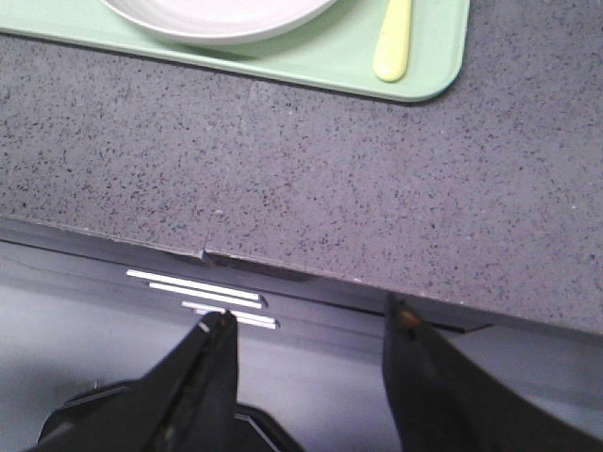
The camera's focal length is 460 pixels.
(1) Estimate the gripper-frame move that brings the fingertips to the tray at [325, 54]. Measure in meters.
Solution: right: 0.014 / up: 0.062 / forward: 0.250
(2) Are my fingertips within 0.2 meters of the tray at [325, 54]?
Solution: no
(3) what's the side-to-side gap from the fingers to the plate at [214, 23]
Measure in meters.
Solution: left: 0.066
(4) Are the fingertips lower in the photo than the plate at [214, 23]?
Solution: yes
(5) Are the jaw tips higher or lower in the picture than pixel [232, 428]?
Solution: higher
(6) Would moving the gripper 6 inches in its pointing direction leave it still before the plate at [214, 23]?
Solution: yes
